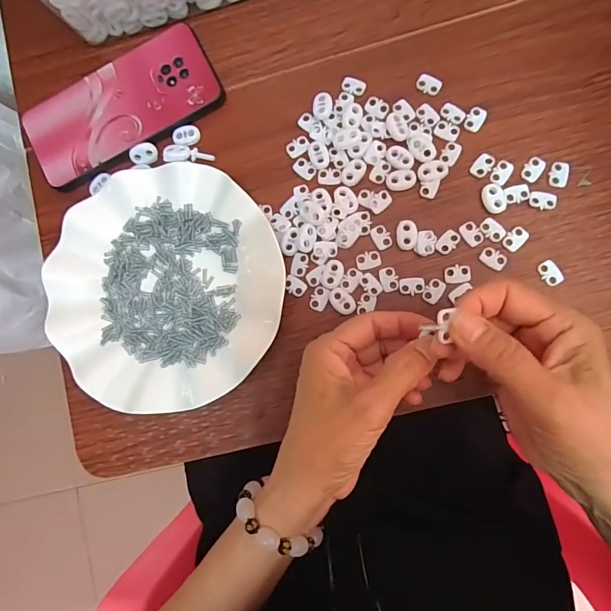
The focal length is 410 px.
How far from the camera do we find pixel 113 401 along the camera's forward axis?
310 millimetres

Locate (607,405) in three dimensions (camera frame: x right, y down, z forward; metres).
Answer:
(0.146, 0.048, 0.199)

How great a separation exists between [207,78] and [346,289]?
208 mm

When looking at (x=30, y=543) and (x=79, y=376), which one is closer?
(x=79, y=376)

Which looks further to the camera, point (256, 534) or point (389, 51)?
point (389, 51)

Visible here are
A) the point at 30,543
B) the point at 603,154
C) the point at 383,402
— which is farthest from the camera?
the point at 30,543

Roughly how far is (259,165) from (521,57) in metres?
0.219

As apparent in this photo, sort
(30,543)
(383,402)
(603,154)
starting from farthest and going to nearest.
(30,543) → (603,154) → (383,402)

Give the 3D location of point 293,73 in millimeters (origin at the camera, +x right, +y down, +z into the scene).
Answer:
(-10, -192, 342)

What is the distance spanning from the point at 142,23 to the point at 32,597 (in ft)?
5.782

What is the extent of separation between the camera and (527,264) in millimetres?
308

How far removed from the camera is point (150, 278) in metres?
0.335

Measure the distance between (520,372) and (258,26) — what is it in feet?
1.121

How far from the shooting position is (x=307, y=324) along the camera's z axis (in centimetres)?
32.0

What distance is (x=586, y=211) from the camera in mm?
310

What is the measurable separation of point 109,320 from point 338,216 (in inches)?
7.90

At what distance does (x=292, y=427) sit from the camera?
240 mm

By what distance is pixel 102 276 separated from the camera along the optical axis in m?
0.333

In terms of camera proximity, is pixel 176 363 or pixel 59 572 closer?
pixel 176 363

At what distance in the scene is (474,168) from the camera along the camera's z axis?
0.316 metres

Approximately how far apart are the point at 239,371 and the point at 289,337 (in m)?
0.046

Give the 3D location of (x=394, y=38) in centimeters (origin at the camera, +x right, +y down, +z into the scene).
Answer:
(7.3, -21.7, 33.5)

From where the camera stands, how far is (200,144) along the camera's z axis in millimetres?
343
